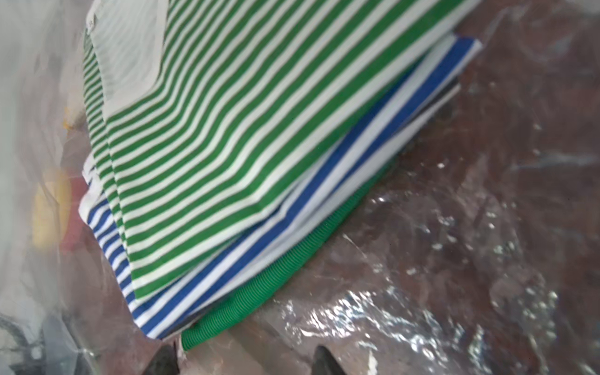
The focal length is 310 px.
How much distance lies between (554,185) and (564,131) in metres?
0.018

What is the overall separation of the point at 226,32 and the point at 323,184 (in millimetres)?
89

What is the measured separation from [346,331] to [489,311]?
0.191ft

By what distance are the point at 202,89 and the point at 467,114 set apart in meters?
0.122

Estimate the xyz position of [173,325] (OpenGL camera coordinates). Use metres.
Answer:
(-0.066, -0.067, -0.156)

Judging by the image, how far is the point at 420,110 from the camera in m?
0.121

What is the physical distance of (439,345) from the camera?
139 mm

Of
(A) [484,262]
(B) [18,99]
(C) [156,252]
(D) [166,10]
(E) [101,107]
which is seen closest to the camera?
(A) [484,262]

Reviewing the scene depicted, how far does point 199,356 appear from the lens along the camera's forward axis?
214 millimetres

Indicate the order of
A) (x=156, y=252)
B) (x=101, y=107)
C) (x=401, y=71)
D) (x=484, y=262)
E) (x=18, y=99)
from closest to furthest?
(x=401, y=71)
(x=484, y=262)
(x=156, y=252)
(x=101, y=107)
(x=18, y=99)

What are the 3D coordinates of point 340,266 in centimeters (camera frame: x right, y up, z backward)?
(1.9, -3.7, -16.4)

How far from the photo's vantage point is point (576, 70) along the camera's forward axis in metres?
0.128

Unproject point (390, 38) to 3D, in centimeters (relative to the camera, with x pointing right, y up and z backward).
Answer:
(2.9, 4.7, -11.2)

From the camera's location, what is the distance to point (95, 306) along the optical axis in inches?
12.48

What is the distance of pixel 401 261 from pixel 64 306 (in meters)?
0.427

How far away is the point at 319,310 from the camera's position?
6.58 inches

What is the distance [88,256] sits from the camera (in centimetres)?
33.8

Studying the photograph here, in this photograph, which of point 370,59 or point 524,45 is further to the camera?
point 524,45

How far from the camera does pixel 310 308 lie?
0.170 metres

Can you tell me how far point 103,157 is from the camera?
18.9 centimetres

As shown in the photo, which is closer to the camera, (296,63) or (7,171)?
(296,63)

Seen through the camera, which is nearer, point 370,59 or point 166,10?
point 370,59

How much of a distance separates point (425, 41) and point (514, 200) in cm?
6.5
